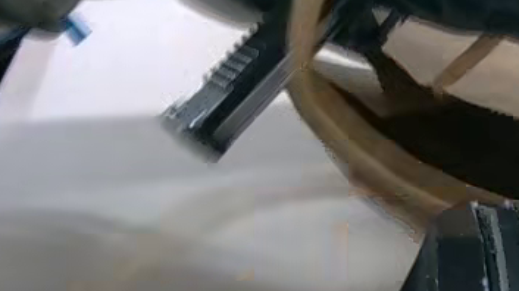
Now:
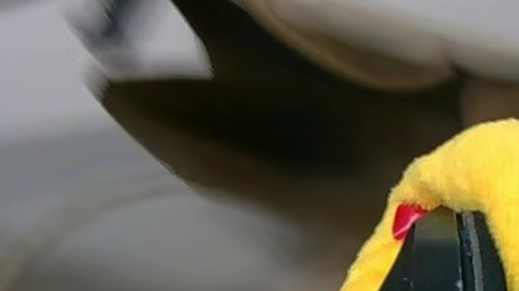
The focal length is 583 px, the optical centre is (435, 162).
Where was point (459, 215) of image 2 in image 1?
on the gripper
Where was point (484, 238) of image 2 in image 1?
on the gripper
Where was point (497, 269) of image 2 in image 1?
on the gripper
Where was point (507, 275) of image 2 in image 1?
on the gripper
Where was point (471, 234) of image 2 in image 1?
on the gripper
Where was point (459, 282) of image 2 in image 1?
on the gripper
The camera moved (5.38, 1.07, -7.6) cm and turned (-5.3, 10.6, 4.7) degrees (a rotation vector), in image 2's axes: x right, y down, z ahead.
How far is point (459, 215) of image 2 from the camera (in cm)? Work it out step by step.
In image 1: it moves with the camera, so can't triangulate
Depth by eye ~ 8.8 cm
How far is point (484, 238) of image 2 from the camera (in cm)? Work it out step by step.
In image 1: it moves with the camera, so can't triangulate
Depth by eye ~ 7.5 cm
